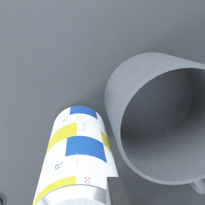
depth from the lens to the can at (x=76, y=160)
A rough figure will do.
~5 inches.
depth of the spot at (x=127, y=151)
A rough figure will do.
~7 inches.
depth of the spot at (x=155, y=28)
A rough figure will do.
~9 inches.
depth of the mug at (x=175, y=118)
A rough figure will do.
~10 inches.
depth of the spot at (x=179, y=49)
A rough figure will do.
~9 inches.
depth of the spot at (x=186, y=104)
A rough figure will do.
~10 inches.
